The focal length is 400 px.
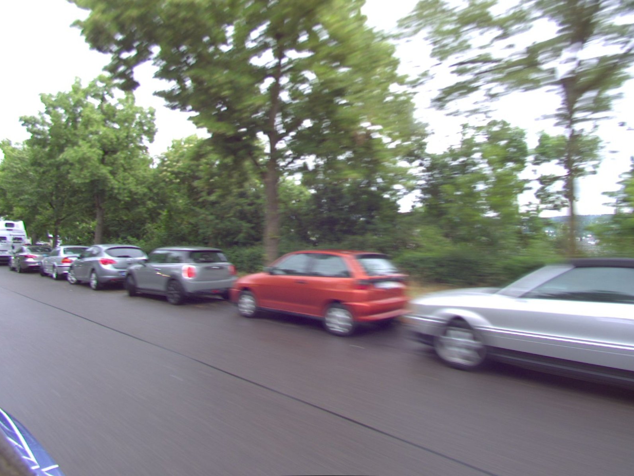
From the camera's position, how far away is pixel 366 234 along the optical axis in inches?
670

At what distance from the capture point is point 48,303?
32.2ft

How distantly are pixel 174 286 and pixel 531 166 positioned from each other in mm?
17094

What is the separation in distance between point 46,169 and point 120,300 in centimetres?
1268

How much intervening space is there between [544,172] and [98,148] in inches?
838

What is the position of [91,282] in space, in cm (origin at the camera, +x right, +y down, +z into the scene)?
(-735, 142, 1320)

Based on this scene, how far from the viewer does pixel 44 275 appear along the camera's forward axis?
61.4 ft

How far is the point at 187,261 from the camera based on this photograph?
994cm

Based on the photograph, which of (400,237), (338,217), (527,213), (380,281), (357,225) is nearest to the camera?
(380,281)

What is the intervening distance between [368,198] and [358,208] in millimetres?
657

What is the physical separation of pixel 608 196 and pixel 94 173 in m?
22.1

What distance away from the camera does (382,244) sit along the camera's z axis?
47.8ft

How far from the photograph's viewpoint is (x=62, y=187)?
23.8 meters

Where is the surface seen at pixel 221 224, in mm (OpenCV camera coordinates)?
(-4552, -616, 19087)

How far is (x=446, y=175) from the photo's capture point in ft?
52.6

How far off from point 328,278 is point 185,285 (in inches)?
174

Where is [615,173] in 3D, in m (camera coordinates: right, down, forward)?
(11.80, -2.49, 15.17)

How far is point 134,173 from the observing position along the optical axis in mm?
20658

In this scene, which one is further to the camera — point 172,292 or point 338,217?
point 338,217

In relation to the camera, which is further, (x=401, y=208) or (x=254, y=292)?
(x=401, y=208)

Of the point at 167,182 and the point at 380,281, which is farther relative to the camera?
the point at 167,182

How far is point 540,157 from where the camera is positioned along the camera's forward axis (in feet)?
59.6

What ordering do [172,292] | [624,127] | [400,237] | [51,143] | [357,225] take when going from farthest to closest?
[51,143] → [357,225] → [400,237] → [172,292] → [624,127]
